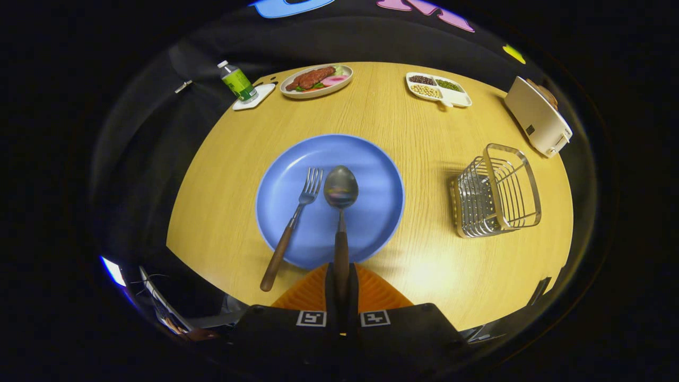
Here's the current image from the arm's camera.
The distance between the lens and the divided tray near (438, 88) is 28.5 cm.
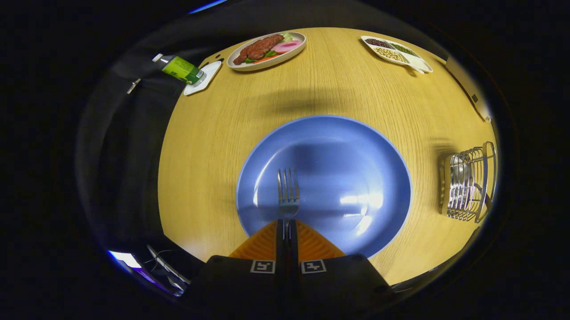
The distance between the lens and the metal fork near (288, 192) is 17.3 cm.
